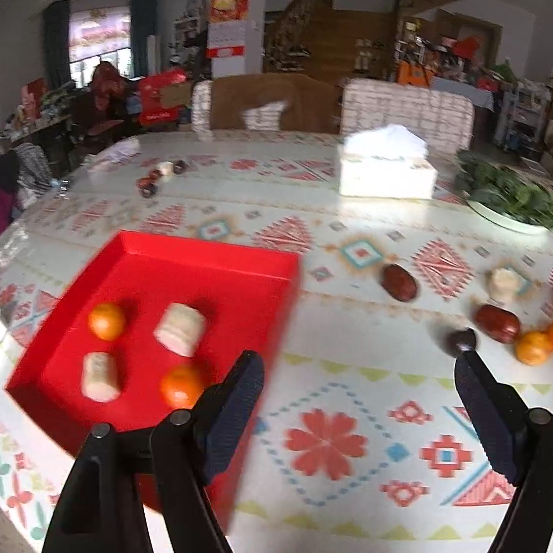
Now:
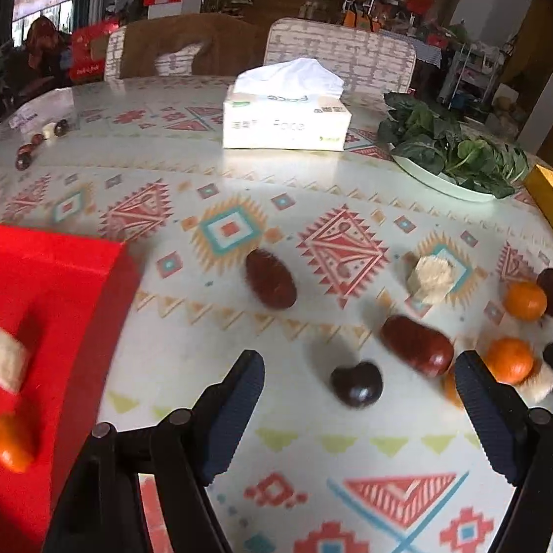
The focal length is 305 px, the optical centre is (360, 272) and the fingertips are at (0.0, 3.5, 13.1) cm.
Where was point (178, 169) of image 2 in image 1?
[308, 209]
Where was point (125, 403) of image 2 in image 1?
[298, 359]
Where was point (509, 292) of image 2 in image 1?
out of view
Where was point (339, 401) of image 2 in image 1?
[451, 358]
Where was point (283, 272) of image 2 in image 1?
[410, 278]
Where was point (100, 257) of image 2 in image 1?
[280, 265]
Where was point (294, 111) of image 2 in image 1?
[394, 168]
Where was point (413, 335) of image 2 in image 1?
[495, 316]
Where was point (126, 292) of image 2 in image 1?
[292, 290]
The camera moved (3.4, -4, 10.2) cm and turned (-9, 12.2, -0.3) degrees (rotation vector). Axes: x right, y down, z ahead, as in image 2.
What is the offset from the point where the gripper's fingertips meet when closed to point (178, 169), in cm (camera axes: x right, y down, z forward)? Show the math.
Match in image 1: (308, 209)
Lens distortion: too large to triangulate
Depth ≈ 25.5 cm
Right of the camera ≈ -18.3 cm
Down from the camera ≈ -10.4 cm
Offset = (right, down, depth) - fingertips = (-18.3, -10.4, 25.5) - (0.0, 3.5, 13.1) = (-18.3, -13.9, 12.4) cm
Between the fingers? no
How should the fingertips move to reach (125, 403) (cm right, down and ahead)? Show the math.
Match in image 1: (298, 359)
Lens distortion: too large to triangulate
Depth ≈ 12.1 cm
Right of the camera ≈ -13.2 cm
Down from the camera ≈ 7.3 cm
Offset = (right, down, depth) - fingertips = (-13.2, 7.3, 12.1) - (0.0, 3.5, 13.1) = (-13.2, 3.8, -1.0) cm
Between the fingers? no
